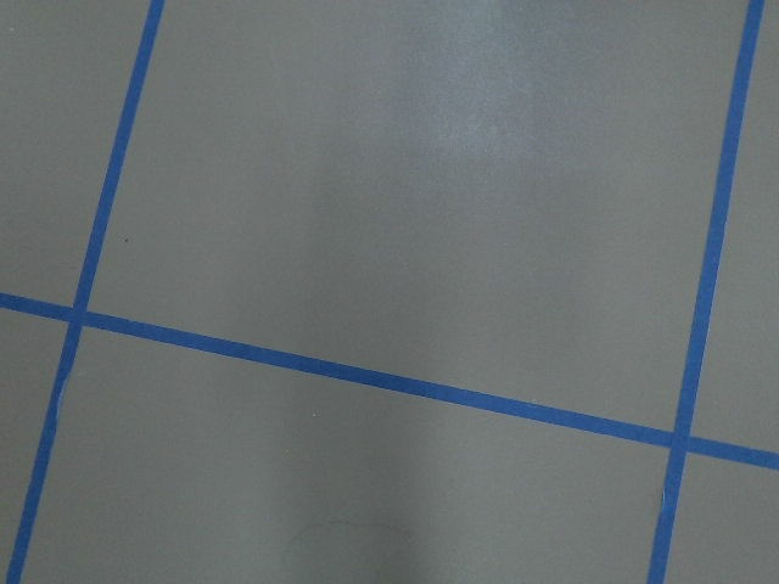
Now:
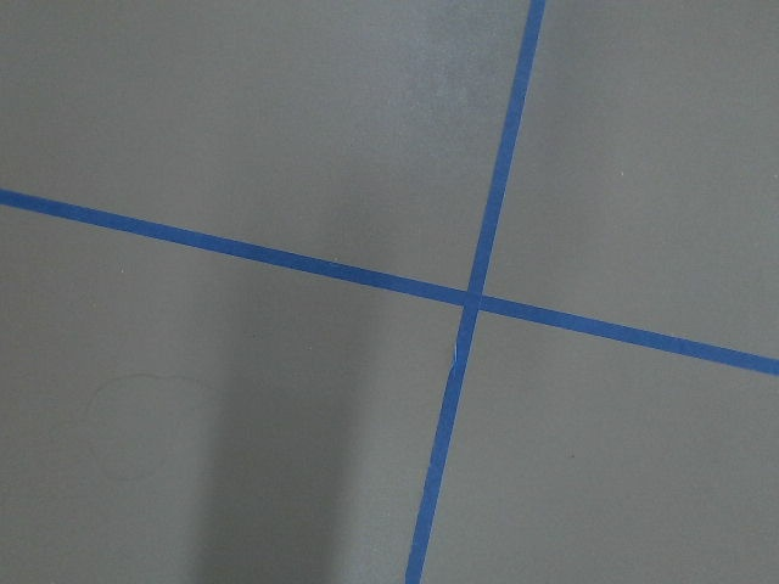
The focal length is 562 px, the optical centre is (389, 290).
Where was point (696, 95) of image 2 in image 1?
out of view
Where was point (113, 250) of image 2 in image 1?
[303, 392]
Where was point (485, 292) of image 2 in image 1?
[693, 434]
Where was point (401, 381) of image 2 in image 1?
[607, 528]
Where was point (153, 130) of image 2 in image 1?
[339, 268]
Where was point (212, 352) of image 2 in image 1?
[408, 498]
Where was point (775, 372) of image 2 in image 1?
out of view
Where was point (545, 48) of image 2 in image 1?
[747, 171]
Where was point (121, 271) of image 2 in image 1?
[311, 415]
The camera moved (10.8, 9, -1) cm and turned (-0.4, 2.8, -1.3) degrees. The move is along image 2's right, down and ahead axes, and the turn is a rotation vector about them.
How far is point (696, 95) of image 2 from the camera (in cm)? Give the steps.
In image 1: out of view, so can't triangulate
Depth by eye ~ 37.8 cm
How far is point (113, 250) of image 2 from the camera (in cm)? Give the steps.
In image 1: (303, 392)
Lens distortion: small
Without the rotation = (303, 392) rotated by (0.4, -2.8, 1.3) degrees = (273, 387)
Disparity in x = 273 - 113 = 160 px
Pixels from centre = 273 - 389 = -116 px
Depth = (focal length * move right - pixels from centre * move ahead) / disparity = (562 * 10.8 - (-116) * (-1)) / 160 = (6069.6 - 116) / 160 = 5953.6 / 160 = 37.2 cm
